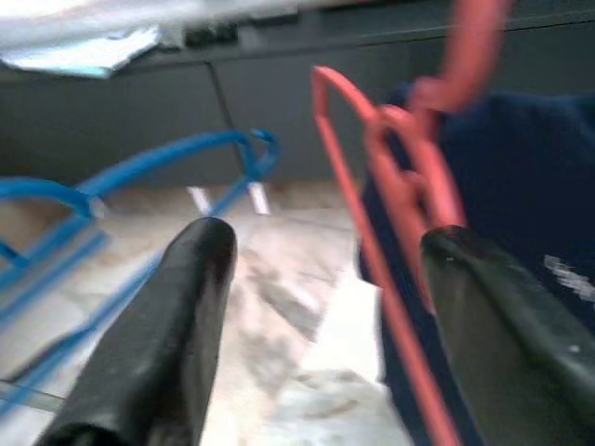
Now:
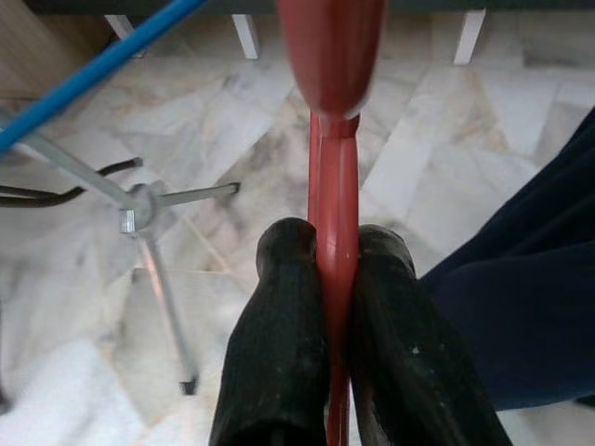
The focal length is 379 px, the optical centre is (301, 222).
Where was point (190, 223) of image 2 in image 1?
hidden
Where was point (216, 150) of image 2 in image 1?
hidden
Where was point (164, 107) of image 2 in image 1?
[124, 266]
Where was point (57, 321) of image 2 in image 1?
out of view
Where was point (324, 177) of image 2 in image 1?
moved
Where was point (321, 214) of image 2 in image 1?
moved
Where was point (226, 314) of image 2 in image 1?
out of view
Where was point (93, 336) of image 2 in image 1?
out of view
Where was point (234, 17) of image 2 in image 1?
[194, 186]
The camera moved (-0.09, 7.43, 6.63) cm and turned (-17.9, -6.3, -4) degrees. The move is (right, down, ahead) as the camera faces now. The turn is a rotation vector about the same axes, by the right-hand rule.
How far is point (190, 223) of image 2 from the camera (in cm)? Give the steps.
In image 1: hidden, so can't triangulate
Depth ≈ 91.5 cm
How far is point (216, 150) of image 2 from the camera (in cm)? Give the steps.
In image 1: hidden, so can't triangulate
Depth ≈ 99.3 cm
